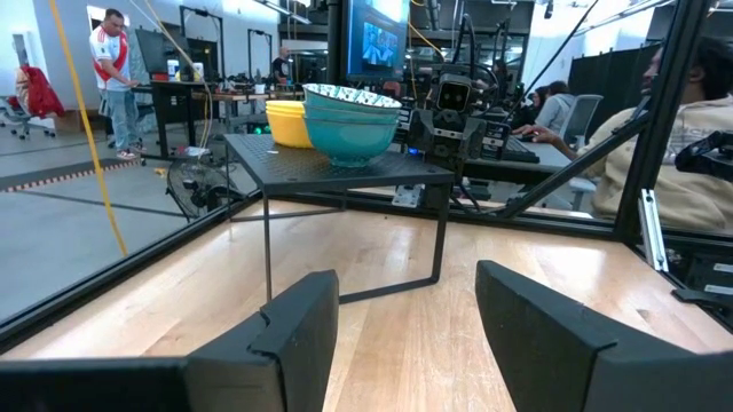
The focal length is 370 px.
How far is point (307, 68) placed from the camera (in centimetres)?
501.1

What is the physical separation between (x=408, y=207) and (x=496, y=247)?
0.639 ft

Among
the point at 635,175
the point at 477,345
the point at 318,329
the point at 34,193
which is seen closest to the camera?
the point at 318,329

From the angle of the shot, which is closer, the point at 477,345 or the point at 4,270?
the point at 477,345

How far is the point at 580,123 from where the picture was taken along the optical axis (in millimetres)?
3582

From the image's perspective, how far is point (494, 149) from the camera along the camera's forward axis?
1.875 ft

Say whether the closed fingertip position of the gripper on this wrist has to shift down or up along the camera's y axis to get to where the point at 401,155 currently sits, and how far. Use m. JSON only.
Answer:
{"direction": "up", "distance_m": 0.099}

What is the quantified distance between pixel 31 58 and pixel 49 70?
20.7 cm

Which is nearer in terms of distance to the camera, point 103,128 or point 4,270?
point 4,270

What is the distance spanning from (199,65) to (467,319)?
4.943 meters

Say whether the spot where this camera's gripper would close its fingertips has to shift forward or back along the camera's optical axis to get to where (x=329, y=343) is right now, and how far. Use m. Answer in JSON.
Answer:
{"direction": "back", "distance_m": 0.019}

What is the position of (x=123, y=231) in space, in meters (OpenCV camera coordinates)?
(-1.756, 0.155, 2.619)

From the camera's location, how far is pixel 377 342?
0.377 meters

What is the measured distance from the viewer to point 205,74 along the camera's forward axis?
15.062ft

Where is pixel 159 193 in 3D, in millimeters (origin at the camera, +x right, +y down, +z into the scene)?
(-1974, -150, 3468)

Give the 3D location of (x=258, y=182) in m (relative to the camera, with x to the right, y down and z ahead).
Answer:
(-0.111, -0.027, 0.370)

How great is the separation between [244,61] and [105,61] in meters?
1.611

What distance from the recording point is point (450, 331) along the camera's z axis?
0.403m

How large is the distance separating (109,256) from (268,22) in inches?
156.14

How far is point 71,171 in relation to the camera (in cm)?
389.9

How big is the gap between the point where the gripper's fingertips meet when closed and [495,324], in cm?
2.9

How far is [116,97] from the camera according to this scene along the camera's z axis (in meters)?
4.333

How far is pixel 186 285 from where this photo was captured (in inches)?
17.98

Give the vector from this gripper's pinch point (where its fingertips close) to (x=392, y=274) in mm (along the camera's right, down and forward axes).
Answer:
(22, 71, 409)

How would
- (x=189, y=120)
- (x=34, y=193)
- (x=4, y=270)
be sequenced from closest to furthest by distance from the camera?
(x=4, y=270), (x=34, y=193), (x=189, y=120)

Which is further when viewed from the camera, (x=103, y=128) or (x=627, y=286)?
(x=103, y=128)

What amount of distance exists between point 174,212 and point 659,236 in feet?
10.510
